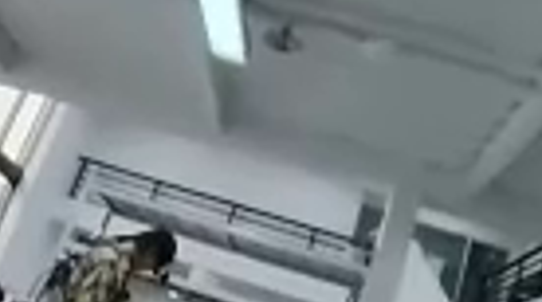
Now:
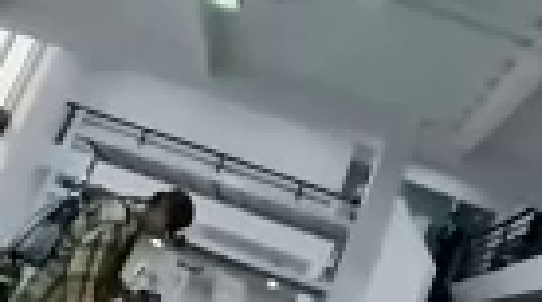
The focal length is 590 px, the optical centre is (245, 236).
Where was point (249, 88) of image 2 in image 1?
[259, 138]
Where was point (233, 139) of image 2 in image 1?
[245, 188]
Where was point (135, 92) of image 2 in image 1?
[146, 145]
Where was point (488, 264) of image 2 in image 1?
out of view
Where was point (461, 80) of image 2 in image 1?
[468, 122]
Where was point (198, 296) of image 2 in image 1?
out of view
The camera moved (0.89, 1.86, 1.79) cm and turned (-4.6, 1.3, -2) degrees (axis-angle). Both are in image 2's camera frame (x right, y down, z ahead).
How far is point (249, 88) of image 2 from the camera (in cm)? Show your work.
In image 1: (259, 138)
Lens distortion: small
With the camera's turn undone = (259, 138) rotated by (4.6, -1.3, 2) degrees = (250, 89)
Parallax in x = 250 - 249 = 1 px, too small to triangulate
Depth by eye ≈ 441.2 cm
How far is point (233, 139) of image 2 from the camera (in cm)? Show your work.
In image 1: (245, 188)
Lens distortion: small
With the camera's turn undone = (245, 188) rotated by (4.6, -1.3, 2) degrees = (234, 140)
Parallax in x = 234 - 233 = 1 px, too small to triangulate
Depth by eye ≈ 500.1 cm
